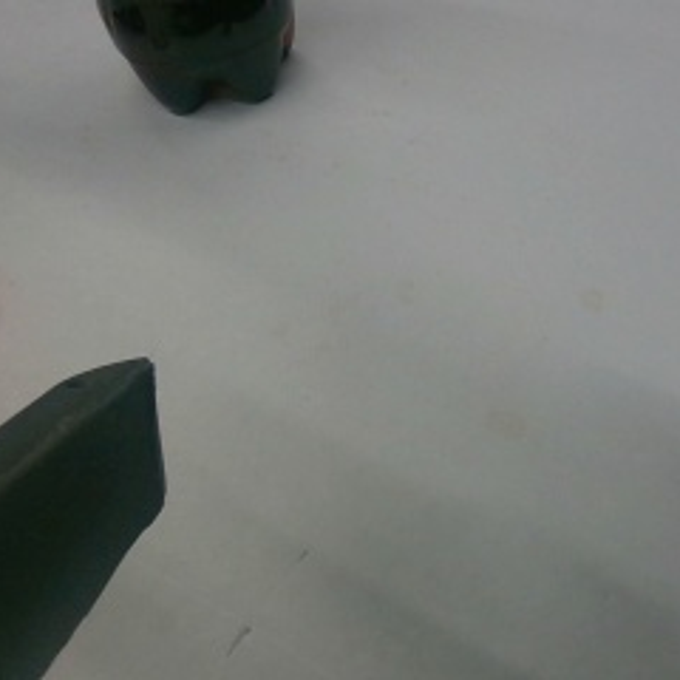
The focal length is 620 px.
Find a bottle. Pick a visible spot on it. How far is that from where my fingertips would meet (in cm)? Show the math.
Where the fingertips would meet: at (450, 375), depth ≈ 11.2 cm
Bottle: at (205, 49), depth ≈ 18.8 cm
Forward = object depth - fingertip depth = 18.8 - 11.2 = 7.6 cm
Right of the fingertips ≈ -6.9 cm
Down from the fingertips ≈ -9.5 cm
Total distance = √(forward² + right² + down²) = √(7.6² + (-6.9)² + (-9.5)²) = 14.0 cm
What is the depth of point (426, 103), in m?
0.21
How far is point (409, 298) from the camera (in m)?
0.16
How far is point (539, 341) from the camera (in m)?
0.15
